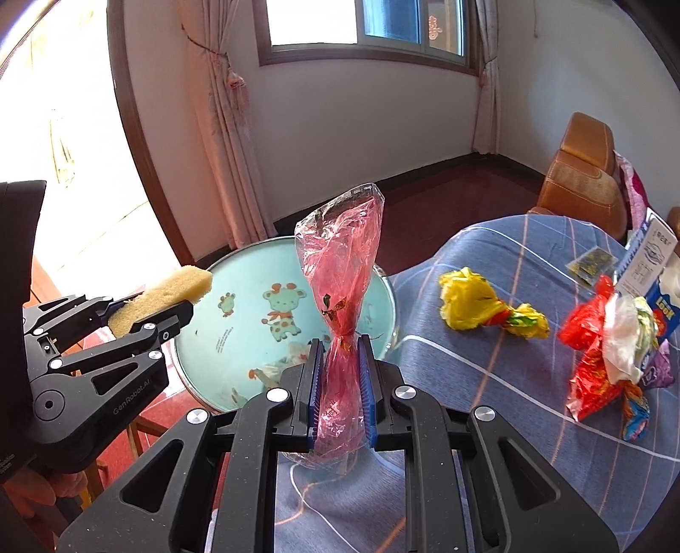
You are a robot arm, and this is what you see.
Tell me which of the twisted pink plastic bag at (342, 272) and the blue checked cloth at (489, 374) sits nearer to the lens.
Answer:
the twisted pink plastic bag
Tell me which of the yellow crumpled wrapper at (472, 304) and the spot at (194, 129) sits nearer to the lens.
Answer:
the yellow crumpled wrapper at (472, 304)
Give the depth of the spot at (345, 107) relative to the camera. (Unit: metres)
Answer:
1.086 metres
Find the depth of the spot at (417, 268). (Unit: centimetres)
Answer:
29.6 centimetres
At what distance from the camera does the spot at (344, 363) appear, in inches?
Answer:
4.3 inches
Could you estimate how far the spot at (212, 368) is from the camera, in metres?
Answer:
0.265 metres
